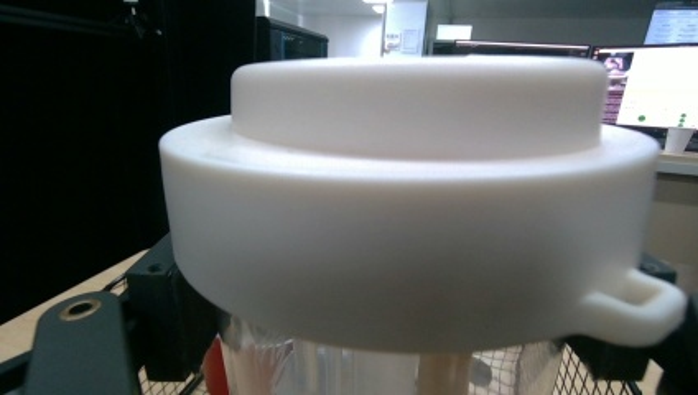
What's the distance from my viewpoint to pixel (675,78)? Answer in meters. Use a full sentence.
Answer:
Pixel (675,78) is at a depth of 1.477 meters.
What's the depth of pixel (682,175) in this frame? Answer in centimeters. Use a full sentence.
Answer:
Pixel (682,175) appears at a camera distance of 131.9 centimeters.
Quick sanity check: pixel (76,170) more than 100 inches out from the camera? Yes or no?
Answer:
no
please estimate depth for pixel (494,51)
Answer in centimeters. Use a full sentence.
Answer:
Looking through the camera, pixel (494,51) is about 178.6 centimeters away.
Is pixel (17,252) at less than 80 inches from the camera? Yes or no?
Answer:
yes
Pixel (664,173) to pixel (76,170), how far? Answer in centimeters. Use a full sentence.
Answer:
The distance separating pixel (664,173) and pixel (76,170) is roughly 206.4 centimeters.
